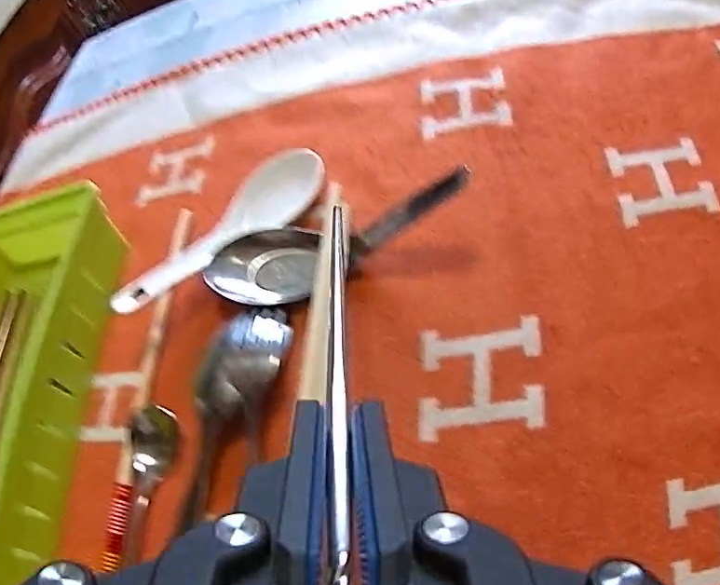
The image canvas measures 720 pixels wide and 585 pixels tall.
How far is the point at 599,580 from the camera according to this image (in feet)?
0.223

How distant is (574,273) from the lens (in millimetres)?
215

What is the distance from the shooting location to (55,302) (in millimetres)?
237

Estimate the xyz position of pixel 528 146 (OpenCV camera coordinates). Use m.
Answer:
(0.079, -0.068, 0.253)

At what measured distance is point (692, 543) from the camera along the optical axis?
151mm

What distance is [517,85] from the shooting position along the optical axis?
0.275 meters

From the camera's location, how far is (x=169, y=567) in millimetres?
70

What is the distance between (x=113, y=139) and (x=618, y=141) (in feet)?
1.079

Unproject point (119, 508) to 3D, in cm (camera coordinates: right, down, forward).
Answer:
(-10.2, 9.4, 21.7)

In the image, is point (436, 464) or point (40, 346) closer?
point (436, 464)

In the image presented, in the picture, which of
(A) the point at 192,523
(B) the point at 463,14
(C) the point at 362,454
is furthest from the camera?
(B) the point at 463,14

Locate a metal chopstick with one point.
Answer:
[335,298]

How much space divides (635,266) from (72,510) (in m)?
0.268

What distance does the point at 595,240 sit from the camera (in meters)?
0.218

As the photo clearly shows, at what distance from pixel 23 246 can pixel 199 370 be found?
0.586 feet

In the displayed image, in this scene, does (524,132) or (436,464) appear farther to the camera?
(524,132)

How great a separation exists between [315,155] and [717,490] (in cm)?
22.8

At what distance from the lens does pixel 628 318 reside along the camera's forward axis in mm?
198
